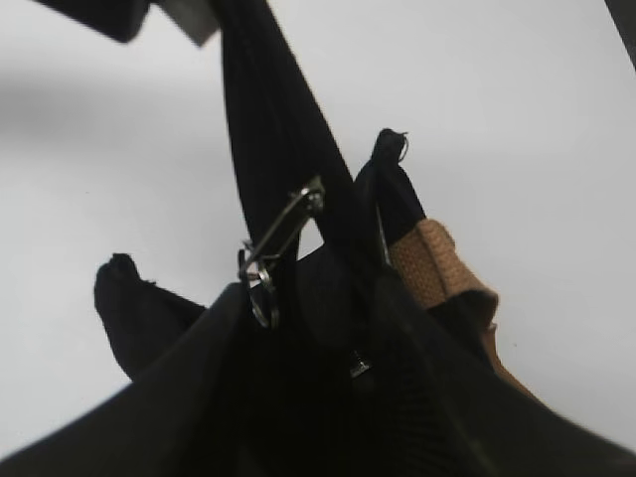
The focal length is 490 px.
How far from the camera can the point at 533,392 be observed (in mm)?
324

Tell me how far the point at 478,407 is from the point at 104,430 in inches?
2.00

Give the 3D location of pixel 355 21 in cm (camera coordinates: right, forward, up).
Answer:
(3.3, 46.3, 18.8)

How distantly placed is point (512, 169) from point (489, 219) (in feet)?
0.176

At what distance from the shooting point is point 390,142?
6.68 inches

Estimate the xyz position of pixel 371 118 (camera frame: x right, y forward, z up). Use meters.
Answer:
(0.043, 0.414, 0.086)

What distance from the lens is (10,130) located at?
1.242 ft

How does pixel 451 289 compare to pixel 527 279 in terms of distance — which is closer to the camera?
pixel 451 289

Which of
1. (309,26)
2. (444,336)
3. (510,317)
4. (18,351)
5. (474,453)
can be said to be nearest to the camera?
(474,453)

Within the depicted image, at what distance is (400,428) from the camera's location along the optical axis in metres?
0.097

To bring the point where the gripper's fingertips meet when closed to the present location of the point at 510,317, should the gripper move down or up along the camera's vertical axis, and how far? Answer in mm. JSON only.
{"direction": "down", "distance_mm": 43}

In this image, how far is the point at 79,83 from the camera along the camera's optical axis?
0.404 metres

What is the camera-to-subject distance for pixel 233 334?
9.4 centimetres

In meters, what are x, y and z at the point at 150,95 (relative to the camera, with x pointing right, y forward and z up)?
(-0.140, 0.405, 0.103)

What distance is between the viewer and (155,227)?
354 millimetres

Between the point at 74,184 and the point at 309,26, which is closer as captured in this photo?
the point at 74,184

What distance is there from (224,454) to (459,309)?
89 millimetres

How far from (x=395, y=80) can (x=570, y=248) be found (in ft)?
0.660

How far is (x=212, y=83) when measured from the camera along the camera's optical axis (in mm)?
415

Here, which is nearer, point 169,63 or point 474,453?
point 474,453

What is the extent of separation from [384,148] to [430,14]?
363mm

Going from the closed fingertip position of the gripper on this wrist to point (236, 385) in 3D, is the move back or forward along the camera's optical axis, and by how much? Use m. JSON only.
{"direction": "back", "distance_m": 0.023}

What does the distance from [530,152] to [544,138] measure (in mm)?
21

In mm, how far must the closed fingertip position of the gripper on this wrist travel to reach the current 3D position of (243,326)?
23

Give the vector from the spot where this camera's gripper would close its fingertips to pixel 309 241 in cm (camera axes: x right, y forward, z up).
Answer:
(-0.7, 23.8, 1.0)

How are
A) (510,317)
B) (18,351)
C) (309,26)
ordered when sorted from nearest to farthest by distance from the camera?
1. (18,351)
2. (510,317)
3. (309,26)

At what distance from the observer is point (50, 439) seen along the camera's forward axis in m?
0.062
